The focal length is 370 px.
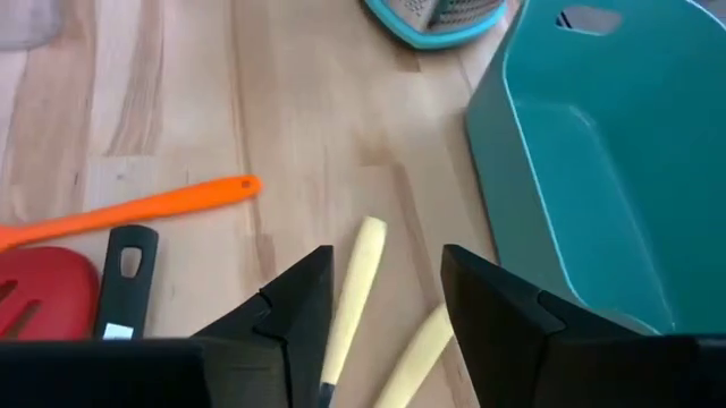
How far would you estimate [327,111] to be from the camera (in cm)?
30.0

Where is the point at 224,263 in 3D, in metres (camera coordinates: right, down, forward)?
(-0.086, 0.038, 0.231)

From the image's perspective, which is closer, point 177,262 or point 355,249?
point 177,262

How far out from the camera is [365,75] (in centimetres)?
32.7

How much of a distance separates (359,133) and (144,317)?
0.635 ft

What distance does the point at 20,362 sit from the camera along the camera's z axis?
3.5cm

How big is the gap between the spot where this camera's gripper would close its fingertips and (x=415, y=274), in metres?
0.157

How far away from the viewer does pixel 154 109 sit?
262 millimetres

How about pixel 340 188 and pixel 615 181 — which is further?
pixel 615 181

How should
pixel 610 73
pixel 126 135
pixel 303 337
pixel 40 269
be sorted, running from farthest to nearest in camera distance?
pixel 610 73, pixel 126 135, pixel 40 269, pixel 303 337

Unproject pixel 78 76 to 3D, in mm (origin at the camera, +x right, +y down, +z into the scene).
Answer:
(-200, -89, 258)

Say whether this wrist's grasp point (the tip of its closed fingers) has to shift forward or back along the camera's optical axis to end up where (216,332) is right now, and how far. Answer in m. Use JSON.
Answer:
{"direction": "back", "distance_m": 0.050}

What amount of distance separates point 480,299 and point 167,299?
196 mm

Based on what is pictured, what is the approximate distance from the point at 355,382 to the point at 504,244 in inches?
5.68

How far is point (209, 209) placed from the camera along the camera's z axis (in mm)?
242

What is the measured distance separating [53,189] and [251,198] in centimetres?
11.6

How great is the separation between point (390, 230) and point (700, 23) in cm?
29.2

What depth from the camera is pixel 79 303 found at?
0.185m

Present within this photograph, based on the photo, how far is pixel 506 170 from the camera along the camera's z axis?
25.8 centimetres

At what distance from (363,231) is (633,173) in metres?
0.266

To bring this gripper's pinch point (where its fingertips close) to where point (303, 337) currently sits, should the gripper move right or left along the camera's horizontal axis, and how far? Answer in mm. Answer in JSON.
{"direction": "left", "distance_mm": 22}

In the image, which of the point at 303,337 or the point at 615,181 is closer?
the point at 303,337

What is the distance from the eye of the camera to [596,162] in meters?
0.352

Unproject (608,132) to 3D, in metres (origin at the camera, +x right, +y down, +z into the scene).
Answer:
(0.242, -0.069, 0.359)

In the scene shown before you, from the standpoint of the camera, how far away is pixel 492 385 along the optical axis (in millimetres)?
77

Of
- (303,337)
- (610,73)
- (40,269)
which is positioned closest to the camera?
(303,337)

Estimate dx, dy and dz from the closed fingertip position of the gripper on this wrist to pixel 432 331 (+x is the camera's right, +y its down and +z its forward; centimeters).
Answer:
(3.6, 6.6, 13.3)
